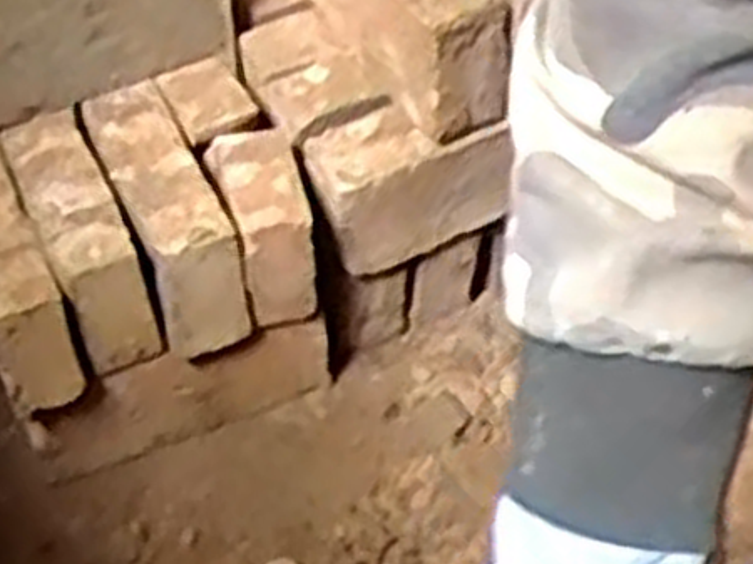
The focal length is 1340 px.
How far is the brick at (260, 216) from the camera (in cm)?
98.6
